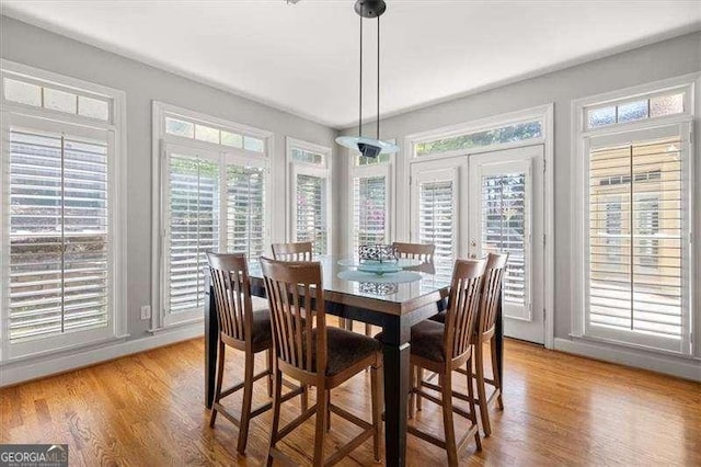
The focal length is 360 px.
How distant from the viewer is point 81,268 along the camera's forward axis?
2910 mm

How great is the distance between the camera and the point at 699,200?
271cm

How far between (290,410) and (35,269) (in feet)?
7.21

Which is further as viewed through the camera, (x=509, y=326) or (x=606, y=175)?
(x=509, y=326)

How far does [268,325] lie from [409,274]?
2.95 ft

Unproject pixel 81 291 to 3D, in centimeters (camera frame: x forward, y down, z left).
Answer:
(292, 47, 220)

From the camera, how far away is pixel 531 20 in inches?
103

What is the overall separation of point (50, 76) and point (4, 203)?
1032 mm

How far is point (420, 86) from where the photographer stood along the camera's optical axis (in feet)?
12.4

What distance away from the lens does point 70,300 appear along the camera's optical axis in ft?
9.36

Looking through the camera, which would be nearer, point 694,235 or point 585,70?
point 694,235

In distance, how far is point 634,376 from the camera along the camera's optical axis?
2.82 metres

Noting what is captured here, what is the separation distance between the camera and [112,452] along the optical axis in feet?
6.18

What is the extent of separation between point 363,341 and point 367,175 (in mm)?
3460

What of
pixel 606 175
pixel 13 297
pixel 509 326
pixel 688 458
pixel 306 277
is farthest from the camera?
pixel 509 326

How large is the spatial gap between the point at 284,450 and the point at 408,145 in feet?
11.9

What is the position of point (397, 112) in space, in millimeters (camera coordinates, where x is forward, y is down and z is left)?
(4566, -1549, -596)

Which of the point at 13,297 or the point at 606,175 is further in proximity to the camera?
the point at 606,175

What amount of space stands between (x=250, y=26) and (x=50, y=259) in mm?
2352

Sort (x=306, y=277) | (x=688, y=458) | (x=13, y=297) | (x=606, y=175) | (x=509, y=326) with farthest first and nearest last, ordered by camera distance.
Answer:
(x=509, y=326), (x=606, y=175), (x=13, y=297), (x=688, y=458), (x=306, y=277)

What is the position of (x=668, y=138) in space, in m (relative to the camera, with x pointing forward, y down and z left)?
(2.82, -0.75, -2.51)

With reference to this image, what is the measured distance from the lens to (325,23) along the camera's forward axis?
266cm

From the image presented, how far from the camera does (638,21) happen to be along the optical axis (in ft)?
8.54
